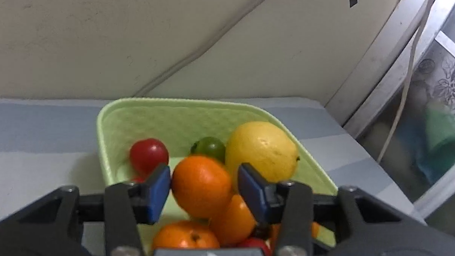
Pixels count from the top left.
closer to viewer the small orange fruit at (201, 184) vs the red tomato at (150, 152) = The small orange fruit
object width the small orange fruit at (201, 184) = 30mm
